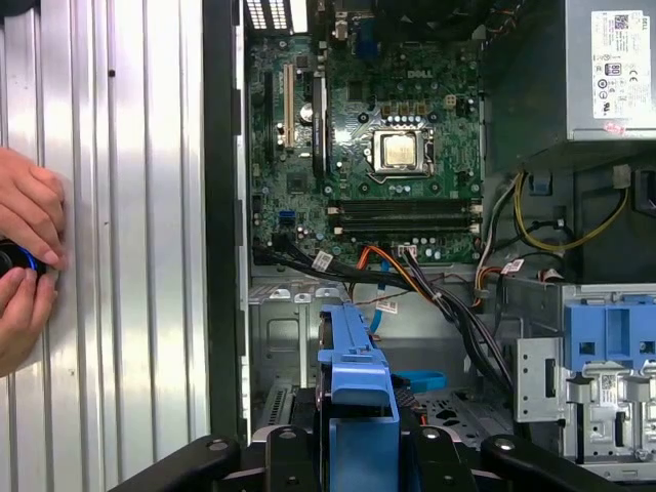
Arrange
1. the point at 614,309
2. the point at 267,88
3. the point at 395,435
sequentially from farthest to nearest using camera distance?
the point at 267,88, the point at 614,309, the point at 395,435

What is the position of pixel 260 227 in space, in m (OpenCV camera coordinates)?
(-0.070, -0.027, 0.435)

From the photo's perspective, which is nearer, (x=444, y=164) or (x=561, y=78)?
(x=561, y=78)

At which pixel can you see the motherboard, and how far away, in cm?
[379,132], 43.3 cm

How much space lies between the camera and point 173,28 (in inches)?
17.82

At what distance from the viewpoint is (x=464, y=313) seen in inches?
14.61

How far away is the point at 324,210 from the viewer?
1.430 feet

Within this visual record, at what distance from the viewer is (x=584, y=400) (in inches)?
11.39

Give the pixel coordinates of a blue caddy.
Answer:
(610,337)

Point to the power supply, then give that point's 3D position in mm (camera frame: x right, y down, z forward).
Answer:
[604, 60], at (204, -140, 295)

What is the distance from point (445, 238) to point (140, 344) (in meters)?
0.35

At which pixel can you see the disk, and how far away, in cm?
[357,380], 12.3 cm

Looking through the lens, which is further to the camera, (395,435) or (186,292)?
(186,292)

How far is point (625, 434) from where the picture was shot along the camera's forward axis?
11.68 inches

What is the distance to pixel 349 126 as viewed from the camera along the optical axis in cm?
43.7

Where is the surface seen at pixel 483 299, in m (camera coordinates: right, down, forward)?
(0.162, 0.049, 0.418)

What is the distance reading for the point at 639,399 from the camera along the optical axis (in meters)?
0.29

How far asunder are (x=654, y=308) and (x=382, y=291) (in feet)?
0.69

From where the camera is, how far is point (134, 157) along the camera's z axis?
0.45 metres

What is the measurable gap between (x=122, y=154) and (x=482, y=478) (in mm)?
471

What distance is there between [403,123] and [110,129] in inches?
12.84
